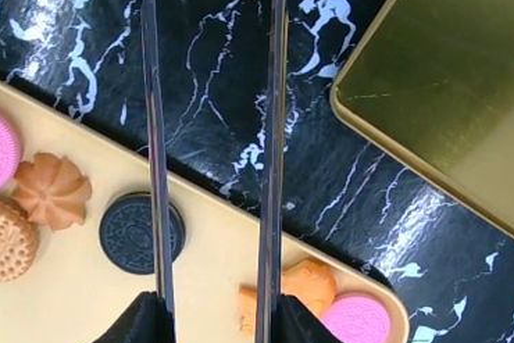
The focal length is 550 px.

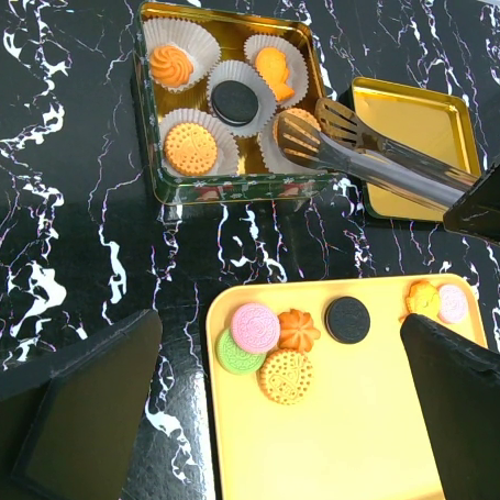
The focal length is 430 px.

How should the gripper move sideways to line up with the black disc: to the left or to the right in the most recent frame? Right
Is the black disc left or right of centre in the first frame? Left
